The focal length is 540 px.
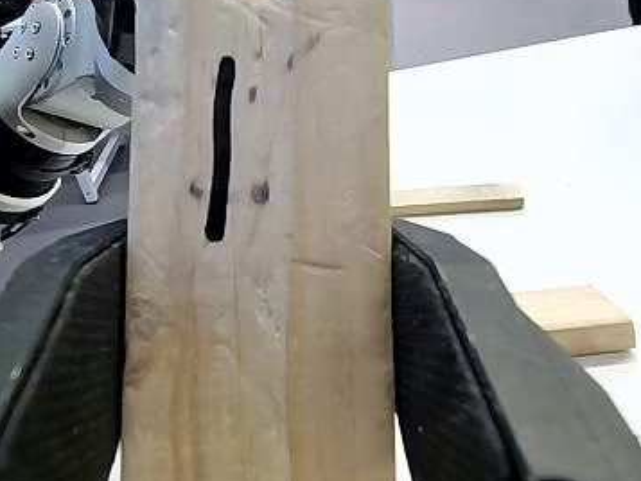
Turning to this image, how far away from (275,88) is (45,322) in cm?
4.6

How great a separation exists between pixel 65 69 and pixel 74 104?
19mm

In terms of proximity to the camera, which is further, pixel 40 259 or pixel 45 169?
pixel 45 169

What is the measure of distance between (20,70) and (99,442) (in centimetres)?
22.6

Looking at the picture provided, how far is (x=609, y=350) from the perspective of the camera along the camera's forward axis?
32.2 centimetres

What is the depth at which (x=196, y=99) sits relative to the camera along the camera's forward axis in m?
0.08

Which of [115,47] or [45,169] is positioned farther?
[45,169]

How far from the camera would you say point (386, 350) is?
84mm

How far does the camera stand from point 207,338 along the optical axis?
0.08m

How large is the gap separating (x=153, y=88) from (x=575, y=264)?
36.5 centimetres

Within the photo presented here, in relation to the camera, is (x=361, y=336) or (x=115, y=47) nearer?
(x=361, y=336)

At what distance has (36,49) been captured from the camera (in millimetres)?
228

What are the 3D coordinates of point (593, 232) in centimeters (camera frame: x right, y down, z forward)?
(19.1, -0.7, 41.8)

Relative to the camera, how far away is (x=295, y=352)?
0.08 metres

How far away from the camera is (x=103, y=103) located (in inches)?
9.25

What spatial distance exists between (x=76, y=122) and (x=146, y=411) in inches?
8.82

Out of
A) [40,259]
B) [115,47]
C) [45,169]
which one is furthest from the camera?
[45,169]

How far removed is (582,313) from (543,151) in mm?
247

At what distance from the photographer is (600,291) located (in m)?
0.33

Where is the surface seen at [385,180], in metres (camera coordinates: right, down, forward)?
(0.010, -0.009, 0.083)

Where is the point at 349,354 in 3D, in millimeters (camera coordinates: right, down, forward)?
(4, 17, 83)

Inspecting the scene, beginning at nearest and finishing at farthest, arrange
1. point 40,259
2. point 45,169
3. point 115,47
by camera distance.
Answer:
point 40,259
point 115,47
point 45,169

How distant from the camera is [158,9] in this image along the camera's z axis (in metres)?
0.08
